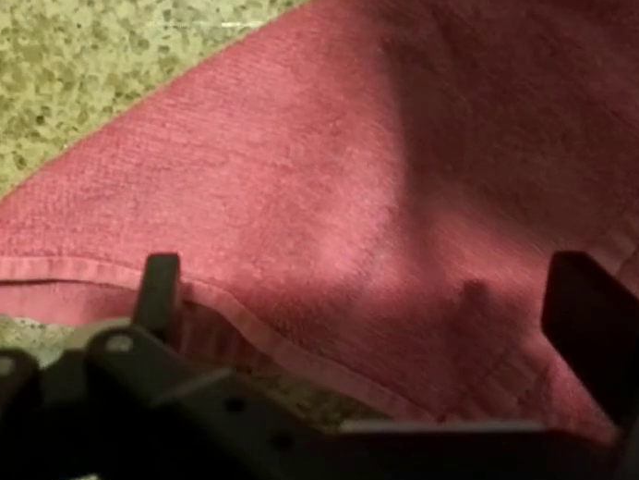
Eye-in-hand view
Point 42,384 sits 4.2 in from the camera.
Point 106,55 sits 8.1 in from the camera.
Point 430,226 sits 8.9 in from the camera.
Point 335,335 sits 8.7 in from the camera.
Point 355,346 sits 8.8 in from the camera.
